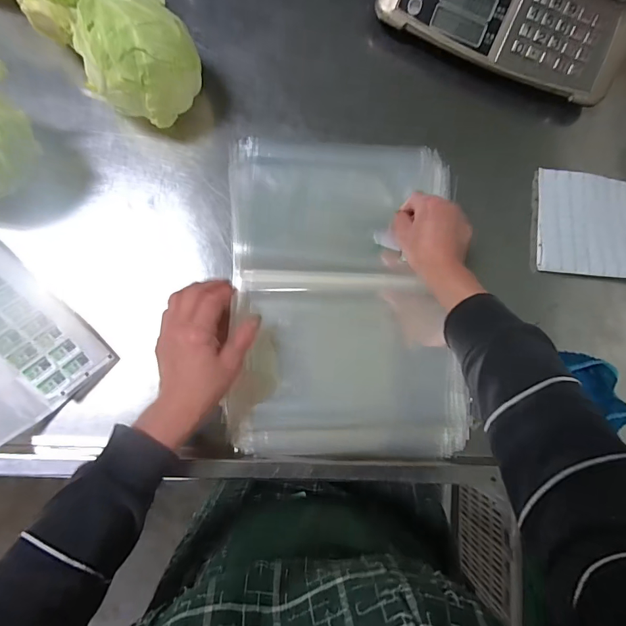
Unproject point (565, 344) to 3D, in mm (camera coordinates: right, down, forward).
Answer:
(347, 43, 516)

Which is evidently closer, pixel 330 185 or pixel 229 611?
pixel 229 611

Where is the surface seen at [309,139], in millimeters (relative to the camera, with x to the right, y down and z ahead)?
(-3, -224, 499)

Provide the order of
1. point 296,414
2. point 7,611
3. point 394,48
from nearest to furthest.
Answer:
point 7,611
point 296,414
point 394,48

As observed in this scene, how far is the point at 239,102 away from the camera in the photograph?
0.507 metres

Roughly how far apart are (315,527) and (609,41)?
690 millimetres

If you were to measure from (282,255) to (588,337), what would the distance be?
0.430 m

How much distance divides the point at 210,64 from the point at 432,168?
1.039 ft

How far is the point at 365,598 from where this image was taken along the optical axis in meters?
0.236

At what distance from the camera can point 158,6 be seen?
0.392m

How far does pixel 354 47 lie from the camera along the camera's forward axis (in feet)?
1.756

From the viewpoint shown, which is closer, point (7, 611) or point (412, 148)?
point (7, 611)

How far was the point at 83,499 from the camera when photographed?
1.013ft

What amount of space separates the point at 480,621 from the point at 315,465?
227 millimetres

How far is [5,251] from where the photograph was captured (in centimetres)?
45.0

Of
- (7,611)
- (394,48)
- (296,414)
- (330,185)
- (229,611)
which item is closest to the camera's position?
(229,611)

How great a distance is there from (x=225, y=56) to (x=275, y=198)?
209 millimetres

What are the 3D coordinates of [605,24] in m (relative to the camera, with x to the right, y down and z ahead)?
(0.379, -0.372, 0.480)

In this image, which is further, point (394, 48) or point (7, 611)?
point (394, 48)

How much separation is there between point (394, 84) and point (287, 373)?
43.7cm

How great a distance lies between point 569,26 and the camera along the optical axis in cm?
48.4

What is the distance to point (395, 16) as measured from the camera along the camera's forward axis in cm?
50.5

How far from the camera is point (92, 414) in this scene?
0.448m
